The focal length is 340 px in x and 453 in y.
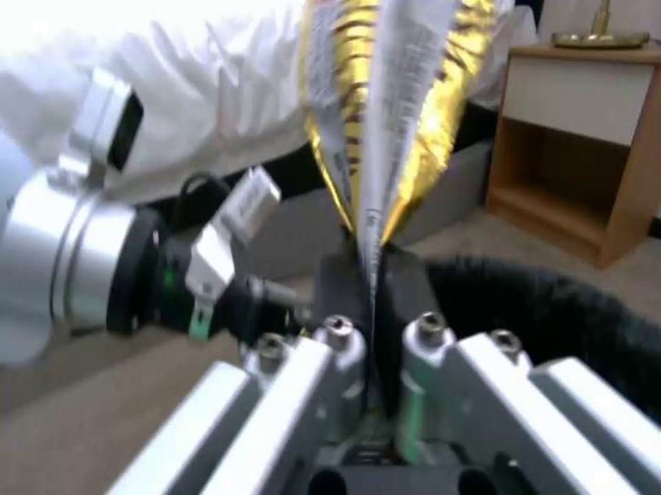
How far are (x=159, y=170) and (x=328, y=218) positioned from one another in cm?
44.4

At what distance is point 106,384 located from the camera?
0.712 metres

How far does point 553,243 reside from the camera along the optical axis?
1.077 metres

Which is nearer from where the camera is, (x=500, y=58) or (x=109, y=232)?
(x=109, y=232)

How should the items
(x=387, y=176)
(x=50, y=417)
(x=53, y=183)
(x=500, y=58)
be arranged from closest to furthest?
1. (x=387, y=176)
2. (x=53, y=183)
3. (x=50, y=417)
4. (x=500, y=58)

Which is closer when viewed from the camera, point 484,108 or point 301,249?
point 301,249

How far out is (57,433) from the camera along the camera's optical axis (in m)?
0.632

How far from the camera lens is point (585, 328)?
0.594 feet

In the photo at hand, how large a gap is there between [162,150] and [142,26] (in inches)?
6.51

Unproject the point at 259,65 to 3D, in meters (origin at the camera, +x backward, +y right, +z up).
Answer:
(-0.693, -0.151, 0.285)

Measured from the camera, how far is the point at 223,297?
0.224m

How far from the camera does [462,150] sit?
1.193m

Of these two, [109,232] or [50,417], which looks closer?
[109,232]

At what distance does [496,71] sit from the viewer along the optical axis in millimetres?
1171

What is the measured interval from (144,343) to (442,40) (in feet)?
2.854

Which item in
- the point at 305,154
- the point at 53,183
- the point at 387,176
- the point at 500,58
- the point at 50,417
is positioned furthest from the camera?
the point at 500,58

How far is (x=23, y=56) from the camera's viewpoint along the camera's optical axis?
0.518 m

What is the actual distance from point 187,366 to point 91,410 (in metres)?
0.184

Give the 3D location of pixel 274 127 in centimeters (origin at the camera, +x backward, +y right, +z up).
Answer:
(-75.1, -12.9, 20.3)

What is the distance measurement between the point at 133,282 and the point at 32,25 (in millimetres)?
550

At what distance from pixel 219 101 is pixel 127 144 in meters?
0.482

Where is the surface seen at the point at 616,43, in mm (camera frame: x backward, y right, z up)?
(-905, 768, 416)

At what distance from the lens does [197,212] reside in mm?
799
